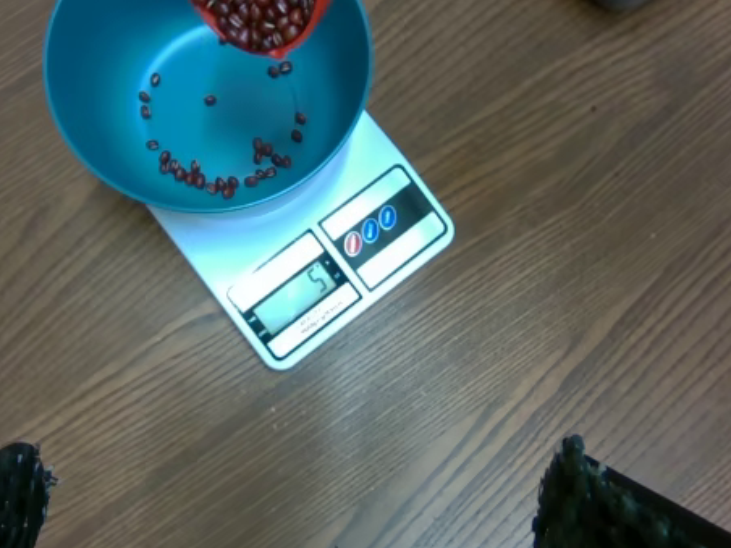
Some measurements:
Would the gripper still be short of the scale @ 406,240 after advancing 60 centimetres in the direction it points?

No.

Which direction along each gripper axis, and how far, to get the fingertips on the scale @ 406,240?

Right 6.7 centimetres, down 5.1 centimetres, forward 25.2 centimetres.

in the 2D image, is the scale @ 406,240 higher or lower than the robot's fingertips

Higher.

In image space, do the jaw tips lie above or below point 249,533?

Above.

